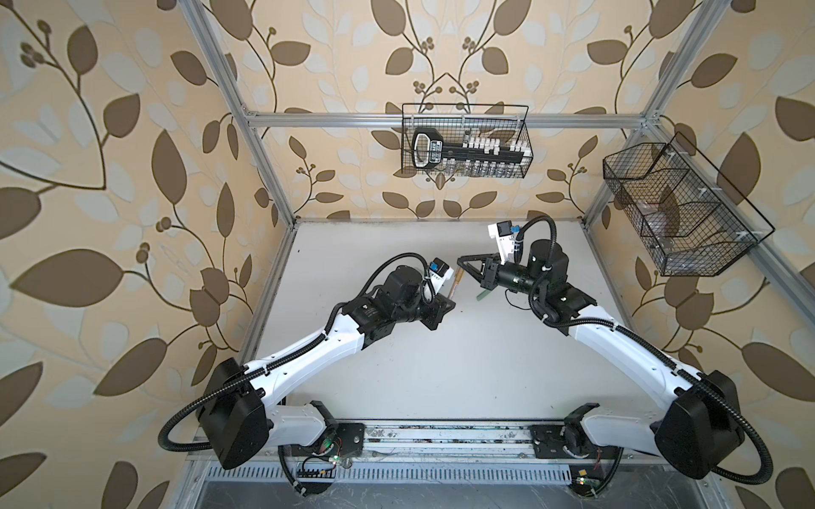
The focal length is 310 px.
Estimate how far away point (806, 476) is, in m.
0.55
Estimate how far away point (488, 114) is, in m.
0.94
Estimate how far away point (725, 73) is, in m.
0.71
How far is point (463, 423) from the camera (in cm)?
78.1
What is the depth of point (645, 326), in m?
0.95
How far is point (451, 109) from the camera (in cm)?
92.1
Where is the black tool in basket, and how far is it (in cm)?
(429, 152), 85.4 cm
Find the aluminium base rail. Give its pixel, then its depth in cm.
(411, 451), 73.8 cm
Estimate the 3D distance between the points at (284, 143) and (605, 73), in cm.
96.3
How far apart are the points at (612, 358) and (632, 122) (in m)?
0.77
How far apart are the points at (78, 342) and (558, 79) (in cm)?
117.5
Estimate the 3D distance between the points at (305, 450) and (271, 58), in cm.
97.0
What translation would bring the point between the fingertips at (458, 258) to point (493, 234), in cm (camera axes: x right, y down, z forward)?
6.6, -5.4, -6.7
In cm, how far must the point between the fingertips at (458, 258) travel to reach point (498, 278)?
11.1
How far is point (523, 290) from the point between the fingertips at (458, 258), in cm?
16.5
